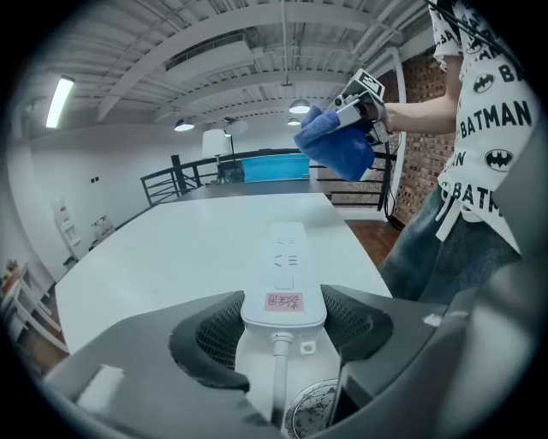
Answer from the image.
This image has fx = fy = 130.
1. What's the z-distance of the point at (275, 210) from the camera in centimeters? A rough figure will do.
35cm
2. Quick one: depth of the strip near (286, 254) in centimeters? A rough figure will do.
14cm
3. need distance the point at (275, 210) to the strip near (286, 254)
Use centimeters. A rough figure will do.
22cm
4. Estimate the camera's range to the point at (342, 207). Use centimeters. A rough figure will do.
184cm
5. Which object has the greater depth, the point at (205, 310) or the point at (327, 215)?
The point at (327, 215)
